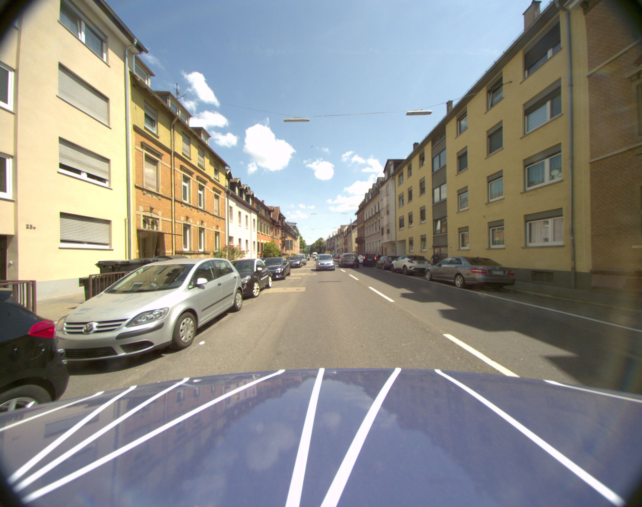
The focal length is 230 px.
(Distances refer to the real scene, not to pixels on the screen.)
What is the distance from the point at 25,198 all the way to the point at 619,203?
1959cm

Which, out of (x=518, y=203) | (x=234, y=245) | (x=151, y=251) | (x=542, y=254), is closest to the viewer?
(x=542, y=254)

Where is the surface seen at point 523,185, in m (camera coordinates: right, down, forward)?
(10.06, -3.53, 11.27)

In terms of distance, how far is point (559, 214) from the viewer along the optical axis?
966 cm

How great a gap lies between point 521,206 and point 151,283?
1565cm

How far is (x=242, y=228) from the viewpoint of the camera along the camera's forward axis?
26.5 meters

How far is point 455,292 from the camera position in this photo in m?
9.88

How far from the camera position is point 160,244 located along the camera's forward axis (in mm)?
13092

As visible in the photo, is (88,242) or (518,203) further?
(518,203)

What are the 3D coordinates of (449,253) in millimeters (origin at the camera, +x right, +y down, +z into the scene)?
(9944, -172, 17602)

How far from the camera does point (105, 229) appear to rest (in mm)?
9950

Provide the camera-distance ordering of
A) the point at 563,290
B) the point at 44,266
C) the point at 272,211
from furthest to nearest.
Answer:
the point at 272,211, the point at 563,290, the point at 44,266

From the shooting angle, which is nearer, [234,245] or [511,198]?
[511,198]

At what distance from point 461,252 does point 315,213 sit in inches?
1269

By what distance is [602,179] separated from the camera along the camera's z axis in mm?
8113

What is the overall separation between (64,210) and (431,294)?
14425 millimetres

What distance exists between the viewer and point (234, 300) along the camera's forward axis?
20.6ft

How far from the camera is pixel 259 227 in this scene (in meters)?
34.3

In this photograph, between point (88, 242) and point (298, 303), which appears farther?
point (88, 242)

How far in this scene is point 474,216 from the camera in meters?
14.8

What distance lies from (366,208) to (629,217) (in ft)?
132

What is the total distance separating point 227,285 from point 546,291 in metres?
12.8

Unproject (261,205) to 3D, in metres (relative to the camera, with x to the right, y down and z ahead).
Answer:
(-9.82, -8.12, 36.33)
